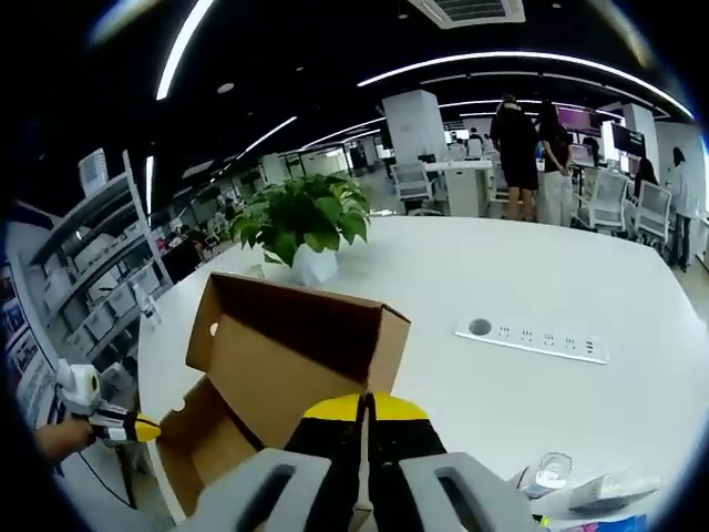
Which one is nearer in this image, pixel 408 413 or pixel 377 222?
pixel 408 413

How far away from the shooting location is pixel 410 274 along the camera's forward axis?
0.58 meters

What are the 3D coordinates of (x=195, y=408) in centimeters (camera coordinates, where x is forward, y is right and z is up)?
(25.9, -26.7, -19.4)

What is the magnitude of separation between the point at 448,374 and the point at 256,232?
527 mm

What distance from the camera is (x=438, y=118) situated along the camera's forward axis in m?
4.27

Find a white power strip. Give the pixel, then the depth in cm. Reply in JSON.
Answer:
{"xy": [534, 340], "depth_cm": 30.5}

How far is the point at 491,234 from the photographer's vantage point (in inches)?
26.45

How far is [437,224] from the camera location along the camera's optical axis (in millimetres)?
848

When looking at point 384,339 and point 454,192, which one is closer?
point 384,339

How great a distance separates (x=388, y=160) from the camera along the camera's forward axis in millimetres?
5172

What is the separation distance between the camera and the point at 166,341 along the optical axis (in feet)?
1.90

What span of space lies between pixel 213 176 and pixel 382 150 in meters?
4.63

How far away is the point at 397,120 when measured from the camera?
432.8 cm

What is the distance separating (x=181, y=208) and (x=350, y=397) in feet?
22.80

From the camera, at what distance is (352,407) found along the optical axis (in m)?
0.09

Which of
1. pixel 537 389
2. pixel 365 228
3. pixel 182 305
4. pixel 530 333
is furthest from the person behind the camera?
pixel 182 305

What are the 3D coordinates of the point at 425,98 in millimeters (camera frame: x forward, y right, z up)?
(3884, 1368, 4206)

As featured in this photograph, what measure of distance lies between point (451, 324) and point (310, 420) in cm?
36.4
